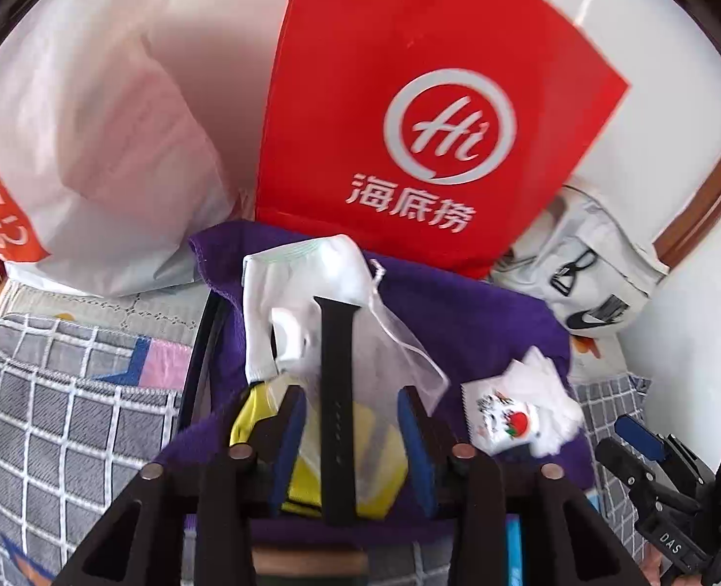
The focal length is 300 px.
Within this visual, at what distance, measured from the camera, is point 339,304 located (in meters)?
0.19

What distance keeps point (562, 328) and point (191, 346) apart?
0.36 metres

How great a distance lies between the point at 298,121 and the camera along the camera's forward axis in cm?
16.2

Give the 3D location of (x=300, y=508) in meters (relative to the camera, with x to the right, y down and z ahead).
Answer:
(-0.033, 0.120, 0.137)

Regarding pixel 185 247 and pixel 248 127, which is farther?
pixel 248 127

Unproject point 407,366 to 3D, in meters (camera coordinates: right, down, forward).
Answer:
(0.031, 0.048, 0.194)

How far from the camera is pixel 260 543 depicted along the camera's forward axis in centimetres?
9.8

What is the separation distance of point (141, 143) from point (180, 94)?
4.8 cm

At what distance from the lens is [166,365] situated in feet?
0.57

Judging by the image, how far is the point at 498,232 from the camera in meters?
0.24

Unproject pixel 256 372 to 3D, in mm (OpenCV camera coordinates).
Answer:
(-58, 44, 159)

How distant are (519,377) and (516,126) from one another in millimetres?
189

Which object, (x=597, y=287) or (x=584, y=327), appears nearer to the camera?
(x=597, y=287)

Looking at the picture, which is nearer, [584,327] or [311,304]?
[311,304]

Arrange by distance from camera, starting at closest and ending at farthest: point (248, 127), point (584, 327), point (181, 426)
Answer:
1. point (181, 426)
2. point (248, 127)
3. point (584, 327)

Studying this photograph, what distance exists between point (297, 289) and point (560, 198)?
0.26 metres

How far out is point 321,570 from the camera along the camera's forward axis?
91 millimetres

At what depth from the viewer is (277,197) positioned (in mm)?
211

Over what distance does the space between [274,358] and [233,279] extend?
0.06 meters

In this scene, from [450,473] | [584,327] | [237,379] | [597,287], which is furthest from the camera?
[584,327]

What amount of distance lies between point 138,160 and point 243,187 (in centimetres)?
11.8

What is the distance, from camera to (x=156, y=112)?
0.11 metres

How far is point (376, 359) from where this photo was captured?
0.619 feet
